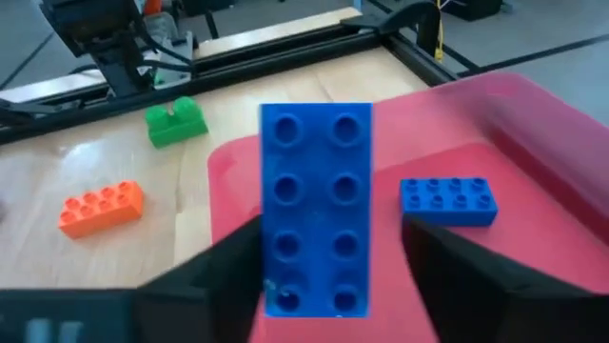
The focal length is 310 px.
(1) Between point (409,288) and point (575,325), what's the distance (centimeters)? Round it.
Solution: about 17 cm
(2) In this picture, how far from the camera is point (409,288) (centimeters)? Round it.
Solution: about 20 cm
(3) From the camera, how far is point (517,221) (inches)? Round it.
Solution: about 9 in
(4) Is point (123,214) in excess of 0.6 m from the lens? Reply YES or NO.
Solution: NO
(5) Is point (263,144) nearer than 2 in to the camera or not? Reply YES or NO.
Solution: NO
